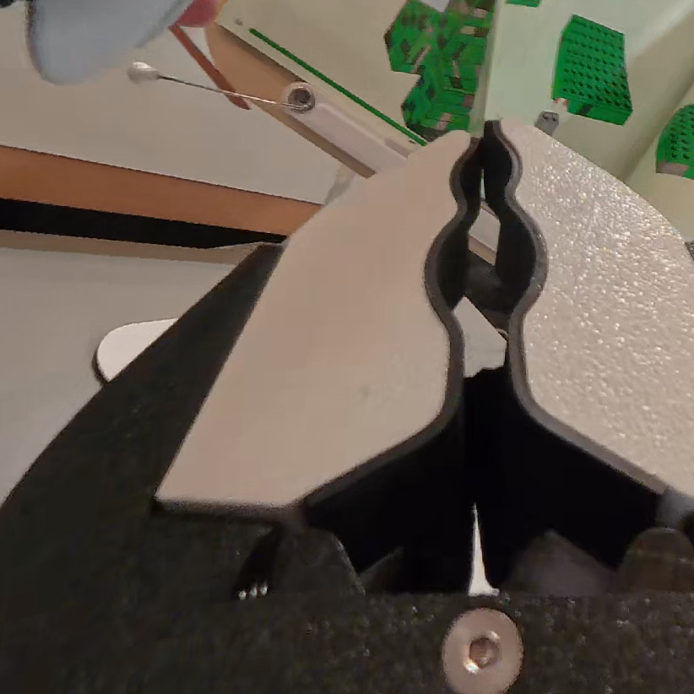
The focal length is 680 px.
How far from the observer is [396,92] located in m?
0.285

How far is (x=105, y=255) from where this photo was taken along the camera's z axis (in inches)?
17.22

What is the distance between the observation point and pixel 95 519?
74mm

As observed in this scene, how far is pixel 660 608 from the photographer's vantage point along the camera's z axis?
0.055 meters

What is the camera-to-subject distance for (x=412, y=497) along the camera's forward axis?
76 mm

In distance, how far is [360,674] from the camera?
0.056m

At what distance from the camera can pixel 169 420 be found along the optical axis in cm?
8.1
